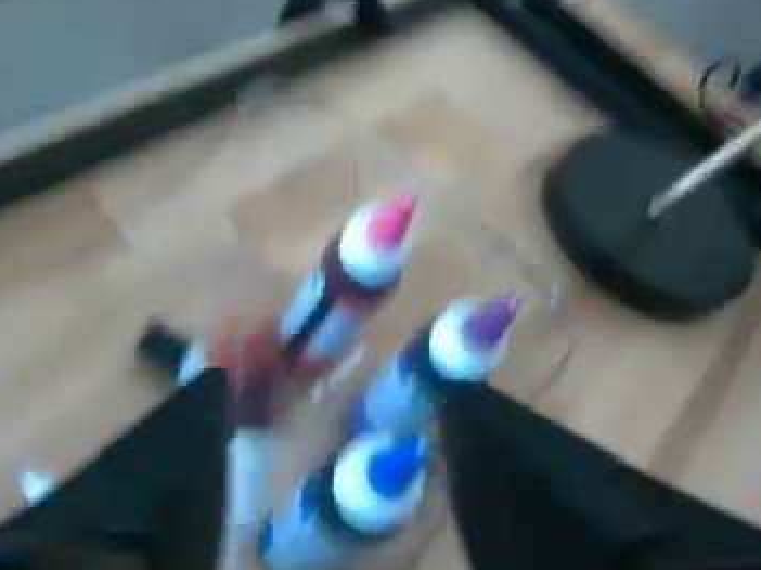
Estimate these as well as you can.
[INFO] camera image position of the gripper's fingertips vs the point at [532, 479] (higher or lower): Higher
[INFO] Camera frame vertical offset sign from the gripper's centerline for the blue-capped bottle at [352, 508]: Down
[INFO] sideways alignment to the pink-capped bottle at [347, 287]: 1.8 cm to the right
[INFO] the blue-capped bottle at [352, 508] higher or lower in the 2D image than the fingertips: Lower
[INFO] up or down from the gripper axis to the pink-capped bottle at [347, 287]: Down
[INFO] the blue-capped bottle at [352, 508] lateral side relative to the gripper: Right
